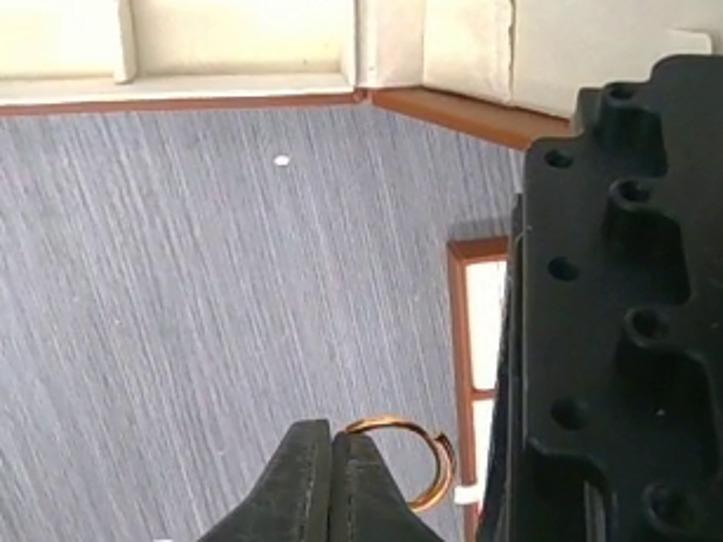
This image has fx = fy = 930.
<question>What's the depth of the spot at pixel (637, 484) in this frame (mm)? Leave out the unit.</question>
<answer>79</answer>
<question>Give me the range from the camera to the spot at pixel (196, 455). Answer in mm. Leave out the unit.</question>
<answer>409</answer>
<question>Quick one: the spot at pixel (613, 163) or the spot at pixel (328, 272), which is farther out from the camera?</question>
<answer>spot at pixel (328, 272)</answer>
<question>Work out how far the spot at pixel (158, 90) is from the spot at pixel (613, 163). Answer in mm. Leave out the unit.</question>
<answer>220</answer>
